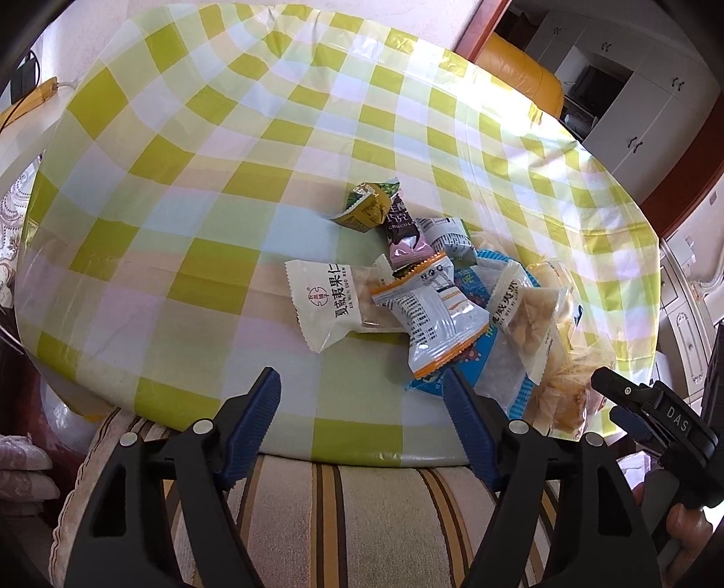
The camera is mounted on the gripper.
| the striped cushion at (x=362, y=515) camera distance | 0.111 meters |
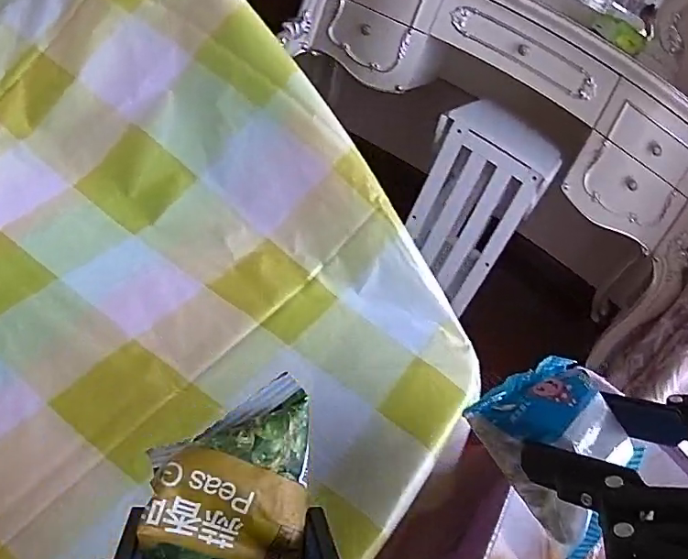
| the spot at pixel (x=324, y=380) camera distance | 0.282 meters |
